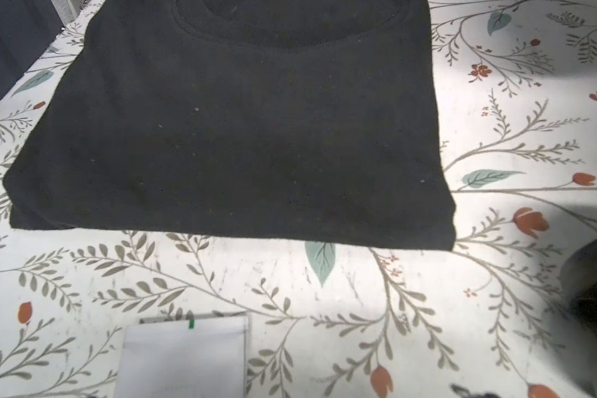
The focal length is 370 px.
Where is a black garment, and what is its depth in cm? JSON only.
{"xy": [240, 114], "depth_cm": 20.6}
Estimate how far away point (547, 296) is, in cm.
15.4
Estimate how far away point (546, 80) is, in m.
0.234
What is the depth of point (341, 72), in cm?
22.7
